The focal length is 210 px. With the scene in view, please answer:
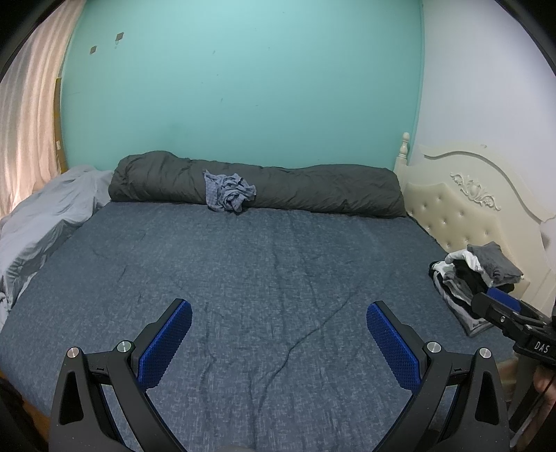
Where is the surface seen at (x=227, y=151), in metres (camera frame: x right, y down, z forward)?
(-0.320, -0.537, 1.246)

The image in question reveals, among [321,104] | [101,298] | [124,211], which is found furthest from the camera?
[321,104]

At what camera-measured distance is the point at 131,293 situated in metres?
0.535

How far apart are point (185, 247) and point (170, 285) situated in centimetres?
21.0

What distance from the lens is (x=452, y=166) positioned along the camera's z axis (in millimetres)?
863

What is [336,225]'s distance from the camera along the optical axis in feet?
3.625

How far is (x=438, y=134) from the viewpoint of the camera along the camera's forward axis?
1.025 metres

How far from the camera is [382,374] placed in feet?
1.414

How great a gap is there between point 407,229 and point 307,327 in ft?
3.045

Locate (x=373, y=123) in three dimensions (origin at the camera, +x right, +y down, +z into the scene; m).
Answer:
(0.644, -0.777, 1.227)

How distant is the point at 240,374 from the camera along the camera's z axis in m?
0.423

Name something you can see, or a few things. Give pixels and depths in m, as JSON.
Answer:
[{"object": "crumpled blue garment", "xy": [228, 191], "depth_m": 1.021}, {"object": "rolled duvet", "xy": [313, 190], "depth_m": 1.150}]

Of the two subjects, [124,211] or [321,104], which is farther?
[321,104]

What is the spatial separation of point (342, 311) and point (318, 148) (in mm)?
1049

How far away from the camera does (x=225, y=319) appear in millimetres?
548

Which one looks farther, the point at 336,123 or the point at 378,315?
the point at 336,123

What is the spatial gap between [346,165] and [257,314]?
1073 mm

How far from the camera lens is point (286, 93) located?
3.623ft
